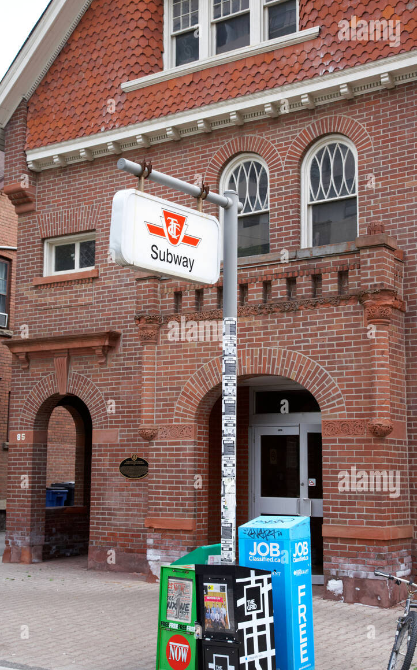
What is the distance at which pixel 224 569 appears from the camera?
20.3ft

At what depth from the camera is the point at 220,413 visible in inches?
534

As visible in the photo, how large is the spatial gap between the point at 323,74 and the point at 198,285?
145 inches

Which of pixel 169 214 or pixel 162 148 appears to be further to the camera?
pixel 162 148

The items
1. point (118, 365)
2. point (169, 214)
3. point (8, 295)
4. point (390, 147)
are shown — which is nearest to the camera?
point (169, 214)

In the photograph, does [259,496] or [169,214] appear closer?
[169,214]

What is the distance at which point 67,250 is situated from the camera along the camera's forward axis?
15.1 metres

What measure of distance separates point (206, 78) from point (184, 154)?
1.29m

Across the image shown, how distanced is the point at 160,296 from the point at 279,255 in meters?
2.16

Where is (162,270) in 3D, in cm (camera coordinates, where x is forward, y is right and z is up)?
(662, -39, 54)

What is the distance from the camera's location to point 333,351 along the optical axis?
10747 millimetres

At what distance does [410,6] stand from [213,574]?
8855mm

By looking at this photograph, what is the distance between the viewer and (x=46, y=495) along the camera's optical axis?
56.1 ft

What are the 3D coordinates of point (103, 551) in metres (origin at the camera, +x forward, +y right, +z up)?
(13.15, -1.78, -3.66)

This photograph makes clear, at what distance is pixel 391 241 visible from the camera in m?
10.5

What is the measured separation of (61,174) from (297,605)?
1070cm

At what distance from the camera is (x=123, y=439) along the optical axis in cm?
1327

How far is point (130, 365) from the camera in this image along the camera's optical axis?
13.4m

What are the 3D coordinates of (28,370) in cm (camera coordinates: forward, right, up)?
(1473, -339, -66)

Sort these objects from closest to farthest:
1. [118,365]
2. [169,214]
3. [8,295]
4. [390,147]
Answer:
[169,214] → [390,147] → [118,365] → [8,295]

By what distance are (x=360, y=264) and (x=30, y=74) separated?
8369mm

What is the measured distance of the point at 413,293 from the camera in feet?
35.8

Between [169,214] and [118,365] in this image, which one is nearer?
[169,214]
